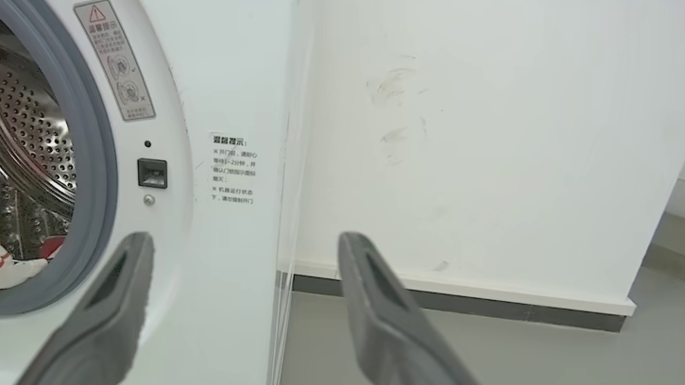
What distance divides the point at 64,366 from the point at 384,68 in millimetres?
868

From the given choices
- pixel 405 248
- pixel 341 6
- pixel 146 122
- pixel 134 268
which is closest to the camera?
pixel 134 268

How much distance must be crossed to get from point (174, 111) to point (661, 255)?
1471 mm

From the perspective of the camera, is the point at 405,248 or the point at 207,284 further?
the point at 405,248

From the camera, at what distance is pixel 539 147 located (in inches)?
36.96

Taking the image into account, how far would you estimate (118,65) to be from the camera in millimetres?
301

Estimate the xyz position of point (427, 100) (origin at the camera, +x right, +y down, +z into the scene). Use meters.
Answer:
(0.148, -0.167, 0.908)

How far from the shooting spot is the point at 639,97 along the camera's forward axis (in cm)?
91.2

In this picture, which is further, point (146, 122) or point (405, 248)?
point (405, 248)

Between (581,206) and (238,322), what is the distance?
812mm

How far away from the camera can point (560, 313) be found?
105.4 centimetres

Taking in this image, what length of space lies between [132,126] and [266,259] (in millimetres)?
138

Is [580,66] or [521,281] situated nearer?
[580,66]

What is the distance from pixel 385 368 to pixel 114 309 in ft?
0.167

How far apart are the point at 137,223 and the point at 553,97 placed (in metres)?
0.788

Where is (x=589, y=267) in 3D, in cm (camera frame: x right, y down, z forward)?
(47.4, 15.0, 102.0)

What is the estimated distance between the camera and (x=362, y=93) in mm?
905

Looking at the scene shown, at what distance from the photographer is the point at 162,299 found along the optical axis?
1.163 ft

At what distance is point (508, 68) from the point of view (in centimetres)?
89.0

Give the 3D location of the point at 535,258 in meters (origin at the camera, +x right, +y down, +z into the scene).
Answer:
(0.373, 0.132, 1.013)

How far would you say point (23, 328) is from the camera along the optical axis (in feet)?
1.277

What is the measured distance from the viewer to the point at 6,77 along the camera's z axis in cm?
60.9

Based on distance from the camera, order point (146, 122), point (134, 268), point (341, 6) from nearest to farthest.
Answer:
point (134, 268)
point (146, 122)
point (341, 6)
